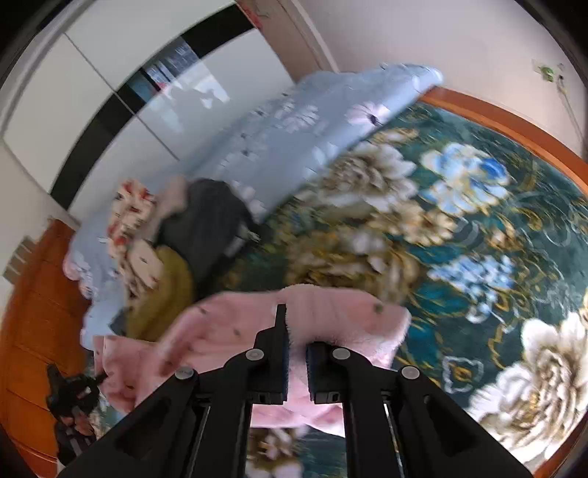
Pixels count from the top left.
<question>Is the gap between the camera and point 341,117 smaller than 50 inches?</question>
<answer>Yes.</answer>
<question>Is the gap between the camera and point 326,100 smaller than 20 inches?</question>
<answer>No.</answer>
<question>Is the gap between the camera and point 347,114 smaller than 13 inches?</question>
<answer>No.</answer>
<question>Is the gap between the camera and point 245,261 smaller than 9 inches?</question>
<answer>No.</answer>
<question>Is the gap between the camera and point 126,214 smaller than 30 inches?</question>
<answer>Yes.</answer>
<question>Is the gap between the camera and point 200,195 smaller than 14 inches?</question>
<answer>No.</answer>
